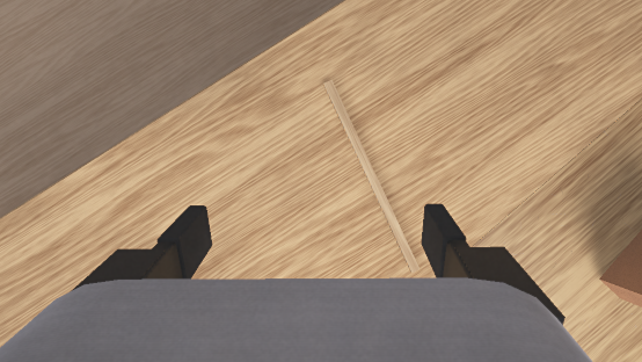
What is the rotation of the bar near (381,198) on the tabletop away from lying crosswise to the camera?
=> 64°
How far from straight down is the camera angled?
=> 3°
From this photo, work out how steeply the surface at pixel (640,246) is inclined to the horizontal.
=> 90°
